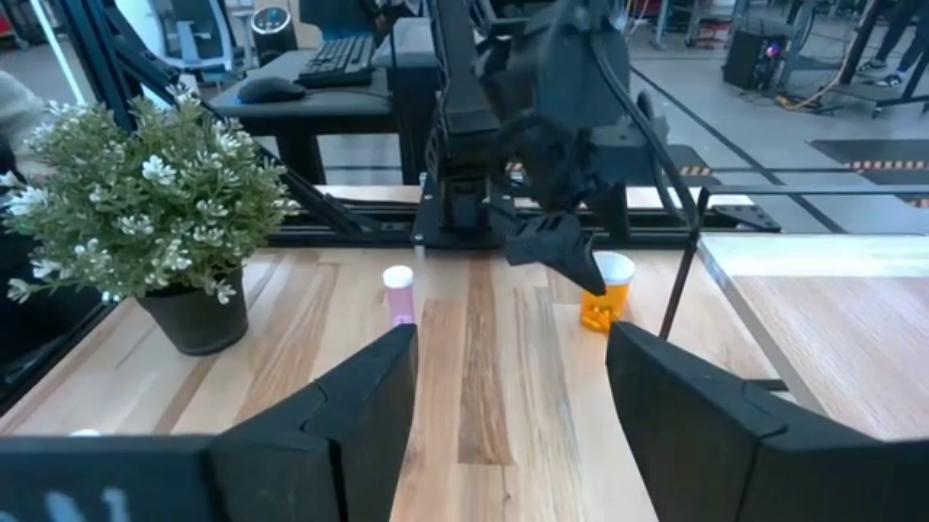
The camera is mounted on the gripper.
How far do I shift left or right to line up with the pink white-capped bottle near (398, 274)?
A. left: 7.7cm
B. right: 7.7cm
-> A
How far must the end effector move forward until its tips are level with the pink white-capped bottle near (398, 274)?
A. 44.6cm
B. 29.9cm
-> B
